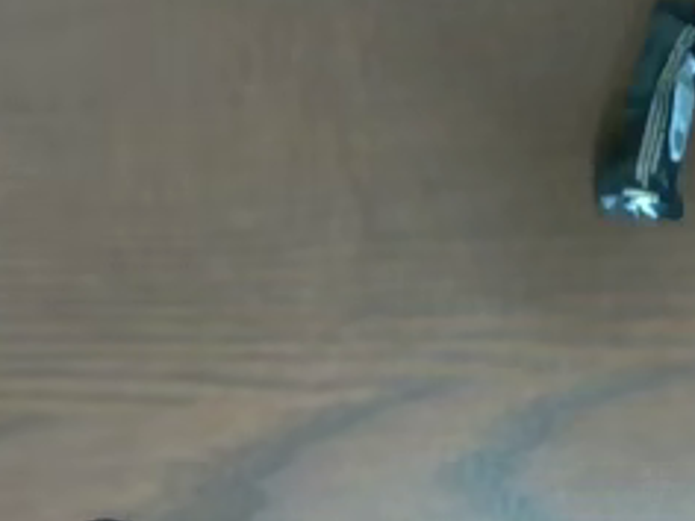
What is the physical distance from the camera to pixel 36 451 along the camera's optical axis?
37.8 cm

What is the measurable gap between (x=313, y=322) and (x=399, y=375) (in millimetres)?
37

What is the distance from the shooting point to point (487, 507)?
331 mm

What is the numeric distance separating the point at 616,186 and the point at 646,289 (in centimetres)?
3.9

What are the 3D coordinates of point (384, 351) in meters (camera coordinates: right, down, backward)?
(0.015, 0.033, -0.351)

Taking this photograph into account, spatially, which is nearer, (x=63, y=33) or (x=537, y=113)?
(x=537, y=113)

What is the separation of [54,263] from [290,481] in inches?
4.79

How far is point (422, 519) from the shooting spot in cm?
33.7

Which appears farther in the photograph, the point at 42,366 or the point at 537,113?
the point at 42,366

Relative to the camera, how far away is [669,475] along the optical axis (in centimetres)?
31.7

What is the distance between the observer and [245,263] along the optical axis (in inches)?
14.59

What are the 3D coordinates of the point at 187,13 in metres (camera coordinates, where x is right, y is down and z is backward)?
(-0.059, -0.097, -0.396)

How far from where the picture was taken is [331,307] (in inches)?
14.14

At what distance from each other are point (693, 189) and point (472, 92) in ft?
0.298

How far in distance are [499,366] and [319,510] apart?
80 mm

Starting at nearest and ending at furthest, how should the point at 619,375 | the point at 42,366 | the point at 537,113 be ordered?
the point at 619,375 < the point at 537,113 < the point at 42,366

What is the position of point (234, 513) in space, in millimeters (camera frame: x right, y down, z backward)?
(-37, 88, -355)

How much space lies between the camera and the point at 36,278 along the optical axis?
390mm

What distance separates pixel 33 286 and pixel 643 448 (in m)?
0.231

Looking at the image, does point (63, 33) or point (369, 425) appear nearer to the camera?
point (369, 425)

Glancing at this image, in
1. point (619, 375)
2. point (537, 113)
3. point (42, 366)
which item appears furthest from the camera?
point (42, 366)

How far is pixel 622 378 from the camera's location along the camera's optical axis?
32.7 centimetres

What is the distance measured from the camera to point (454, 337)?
345mm
